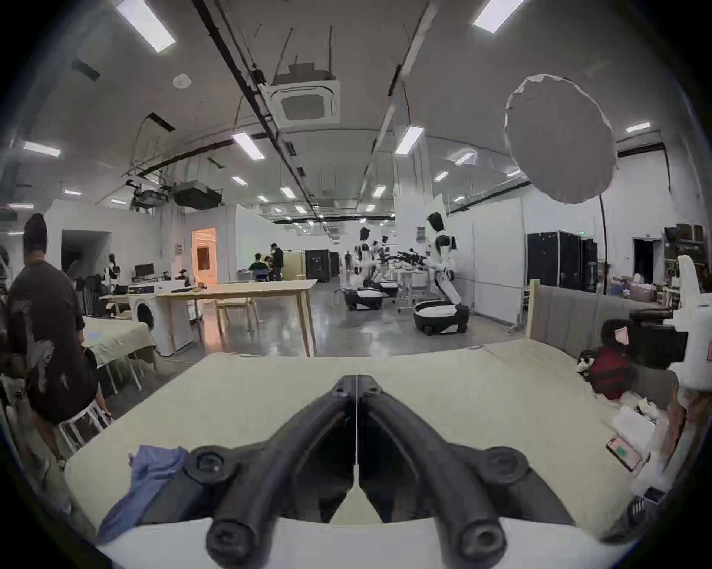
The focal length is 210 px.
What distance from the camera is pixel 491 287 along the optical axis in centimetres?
277.9

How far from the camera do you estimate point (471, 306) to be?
3234mm

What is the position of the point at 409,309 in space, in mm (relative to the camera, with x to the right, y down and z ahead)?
(982, 453, 3798)

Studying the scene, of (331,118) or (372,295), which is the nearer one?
(331,118)

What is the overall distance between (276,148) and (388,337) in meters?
4.555

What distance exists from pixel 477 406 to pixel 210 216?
8.098 m

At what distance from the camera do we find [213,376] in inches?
31.48

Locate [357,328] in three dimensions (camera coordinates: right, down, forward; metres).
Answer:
(0.012, 0.619, 2.960)

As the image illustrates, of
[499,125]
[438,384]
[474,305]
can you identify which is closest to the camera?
[438,384]

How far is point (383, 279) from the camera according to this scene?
17.202 feet

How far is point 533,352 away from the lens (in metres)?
0.852

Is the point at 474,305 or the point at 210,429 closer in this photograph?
the point at 210,429

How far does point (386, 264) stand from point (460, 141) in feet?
16.593

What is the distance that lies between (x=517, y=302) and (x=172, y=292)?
420.5 cm

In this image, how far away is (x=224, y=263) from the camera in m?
6.131

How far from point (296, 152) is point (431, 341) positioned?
24.001ft

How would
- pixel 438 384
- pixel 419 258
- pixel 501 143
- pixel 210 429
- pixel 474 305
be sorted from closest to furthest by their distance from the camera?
pixel 210 429 → pixel 438 384 → pixel 419 258 → pixel 474 305 → pixel 501 143

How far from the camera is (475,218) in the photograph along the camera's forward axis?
296.9 cm

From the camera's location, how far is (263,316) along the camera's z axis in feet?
12.549

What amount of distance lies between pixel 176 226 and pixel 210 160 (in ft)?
8.795

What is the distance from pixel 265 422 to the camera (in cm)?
55.3

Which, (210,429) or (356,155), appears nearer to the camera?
(210,429)

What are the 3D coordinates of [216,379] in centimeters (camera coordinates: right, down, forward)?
(-65.0, 43.8, 77.3)
